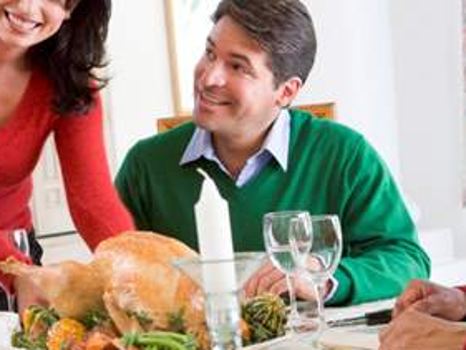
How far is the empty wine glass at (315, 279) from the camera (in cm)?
186.2
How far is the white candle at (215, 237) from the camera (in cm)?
130.8
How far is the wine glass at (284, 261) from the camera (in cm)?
187.3
